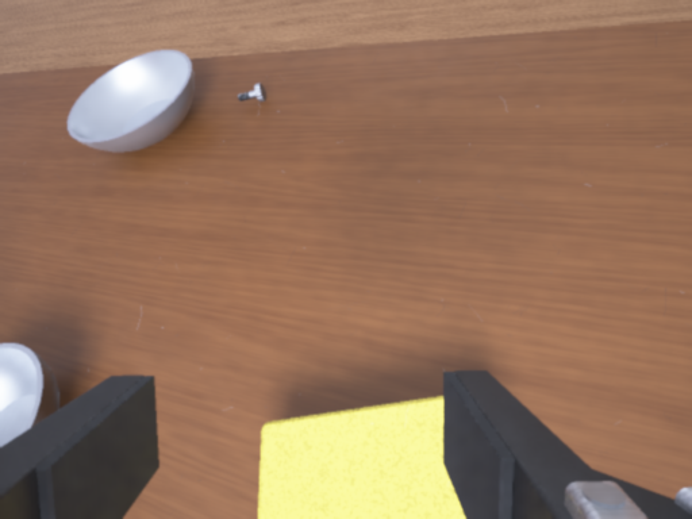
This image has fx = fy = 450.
Q1. Could you work out the distance between the sponge seen at x=358, y=465 and the bowl seen at x=134, y=103 (mm)? Roughly is fine.
A1. around 391 millimetres

Q2. Could you work out the distance between the surface at x=216, y=421 and the bolt seen at x=254, y=95 (mm)? Roughly is fine.
A2. around 262 millimetres

Q3. Could you work out the distance between the surface at x=31, y=77 and the surface at x=76, y=160 (mm)? Roughly is fine.
A3. around 228 millimetres

Q4. Could you work out the distance between the surface at x=516, y=60 and the surface at x=177, y=479 (mm)? Roughly is fine.
A4. around 339 millimetres

Q5. Could you work out the distance between the surface at x=312, y=206 and the surface at x=542, y=184 (mm)? Roughly is fine.
A5. around 141 millimetres

Q6. Farther one, the sponge seen at x=358, y=465 or the bolt seen at x=254, y=95?
A6. the bolt

Q7. Range to the bowl seen at x=134, y=103 (mm)? Roughly is fine.
A7. around 422 millimetres

